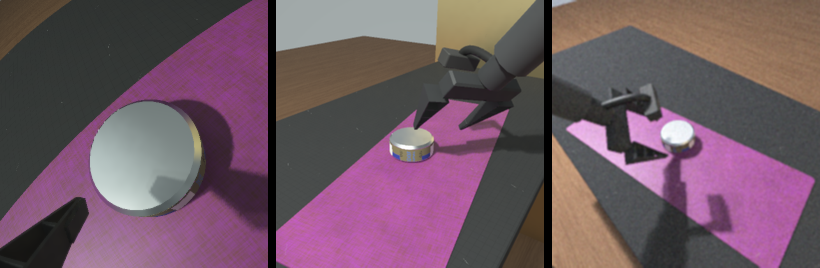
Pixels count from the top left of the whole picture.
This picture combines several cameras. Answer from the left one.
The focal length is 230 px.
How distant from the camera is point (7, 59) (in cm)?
37.5

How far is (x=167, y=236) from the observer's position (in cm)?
15.7

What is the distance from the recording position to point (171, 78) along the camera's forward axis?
8.10 inches

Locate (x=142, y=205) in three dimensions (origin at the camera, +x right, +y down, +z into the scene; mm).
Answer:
(5, 45, 138)

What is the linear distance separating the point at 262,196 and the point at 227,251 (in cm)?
4.8

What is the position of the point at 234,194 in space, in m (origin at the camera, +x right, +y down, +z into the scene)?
(0.072, 0.044, 0.148)

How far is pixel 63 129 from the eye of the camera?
241 millimetres

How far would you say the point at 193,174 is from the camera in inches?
5.28

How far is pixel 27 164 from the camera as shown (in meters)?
0.25

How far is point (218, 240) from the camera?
0.463 ft

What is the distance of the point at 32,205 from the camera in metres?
0.22
